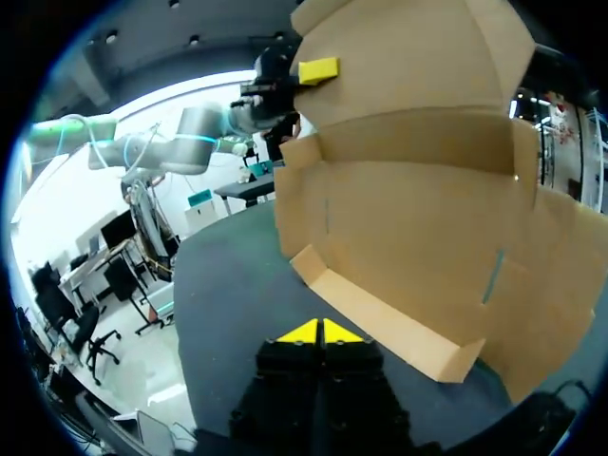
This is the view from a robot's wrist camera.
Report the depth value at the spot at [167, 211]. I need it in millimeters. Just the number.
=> 2237
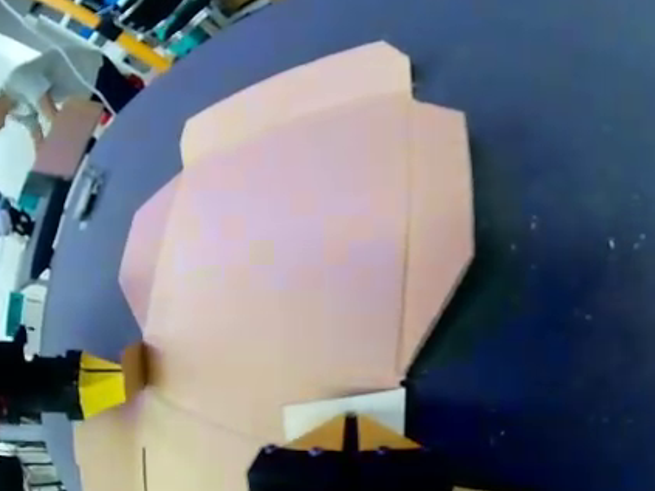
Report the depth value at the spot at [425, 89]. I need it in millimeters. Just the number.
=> 156
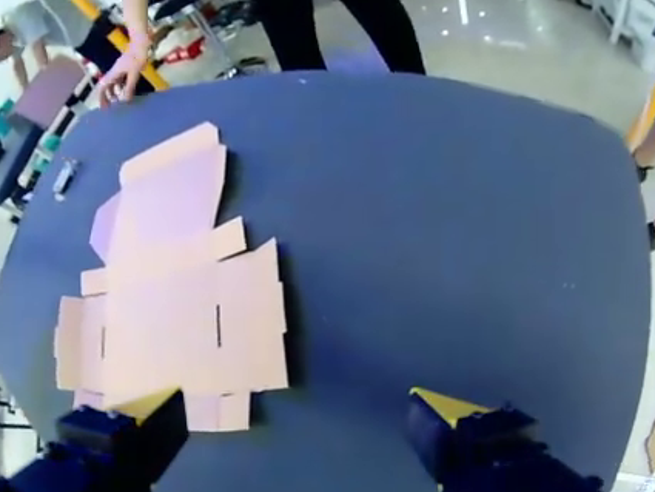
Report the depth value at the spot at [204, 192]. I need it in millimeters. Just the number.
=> 380
